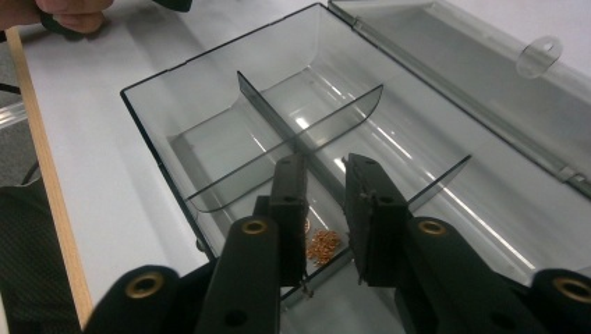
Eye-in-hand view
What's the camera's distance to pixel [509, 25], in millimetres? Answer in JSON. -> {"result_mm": 231}
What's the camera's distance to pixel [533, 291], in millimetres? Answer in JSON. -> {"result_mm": 57}
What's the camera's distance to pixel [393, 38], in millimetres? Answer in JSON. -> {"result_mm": 228}
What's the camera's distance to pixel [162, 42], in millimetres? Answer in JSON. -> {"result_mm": 236}
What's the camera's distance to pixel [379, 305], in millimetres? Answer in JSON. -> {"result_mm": 131}
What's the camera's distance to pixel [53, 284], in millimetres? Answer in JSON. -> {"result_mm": 179}
